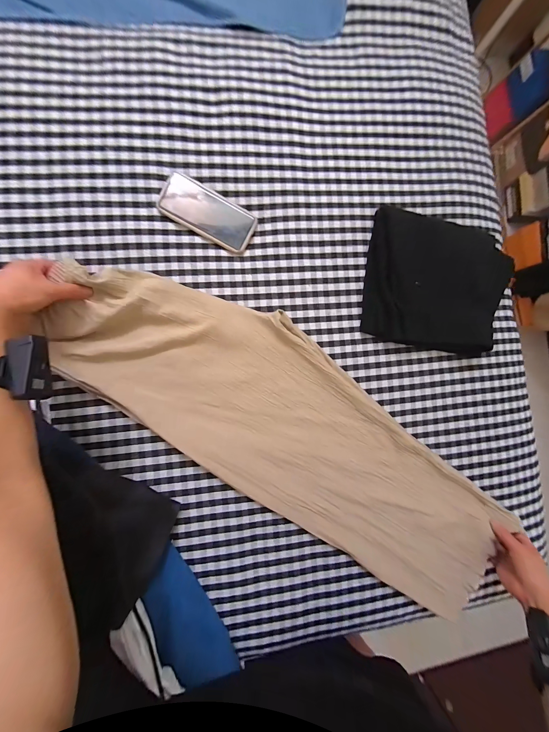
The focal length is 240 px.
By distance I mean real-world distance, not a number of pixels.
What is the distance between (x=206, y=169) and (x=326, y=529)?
70.3 centimetres

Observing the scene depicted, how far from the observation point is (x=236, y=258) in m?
0.455

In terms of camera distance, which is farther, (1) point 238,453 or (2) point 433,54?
(2) point 433,54

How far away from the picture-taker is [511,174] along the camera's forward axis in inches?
47.43

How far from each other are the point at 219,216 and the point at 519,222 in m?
1.559

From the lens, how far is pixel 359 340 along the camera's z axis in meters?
0.469

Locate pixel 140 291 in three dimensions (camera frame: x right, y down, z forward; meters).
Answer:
(-0.225, -0.124, 0.406)

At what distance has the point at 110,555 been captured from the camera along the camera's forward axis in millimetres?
356

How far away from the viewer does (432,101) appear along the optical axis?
0.504 meters

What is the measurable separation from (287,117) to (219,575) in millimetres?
857

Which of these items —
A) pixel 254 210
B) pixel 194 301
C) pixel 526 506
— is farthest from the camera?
pixel 526 506

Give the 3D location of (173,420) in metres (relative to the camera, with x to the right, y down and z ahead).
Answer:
(-0.174, 0.094, 0.416)

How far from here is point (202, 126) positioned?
44.5 cm

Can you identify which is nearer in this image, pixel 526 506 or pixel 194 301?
pixel 194 301

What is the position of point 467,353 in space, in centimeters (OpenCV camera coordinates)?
(38.2, -2.5, 48.0)

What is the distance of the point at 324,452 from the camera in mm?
456

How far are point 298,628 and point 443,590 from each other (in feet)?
0.951

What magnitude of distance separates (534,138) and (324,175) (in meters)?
1.413

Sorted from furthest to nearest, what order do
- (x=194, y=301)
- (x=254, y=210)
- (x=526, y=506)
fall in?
(x=526, y=506), (x=254, y=210), (x=194, y=301)

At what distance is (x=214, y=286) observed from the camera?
0.450m

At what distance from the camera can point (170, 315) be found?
41.9 cm

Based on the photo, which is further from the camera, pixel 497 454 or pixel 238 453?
pixel 497 454

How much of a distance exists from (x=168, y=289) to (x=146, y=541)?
1.361ft
